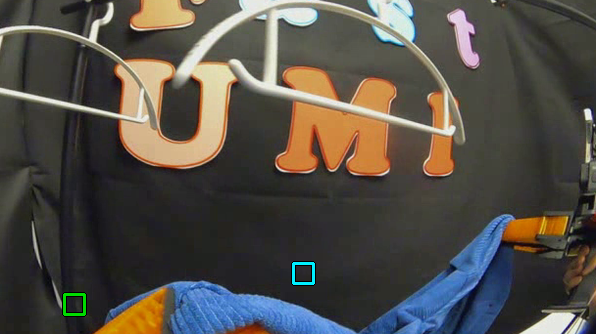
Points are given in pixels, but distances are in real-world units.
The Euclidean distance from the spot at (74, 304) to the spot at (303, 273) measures 26.0 in.
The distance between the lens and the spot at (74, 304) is 11.7 in.
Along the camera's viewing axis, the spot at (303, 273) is 34.3 in out.
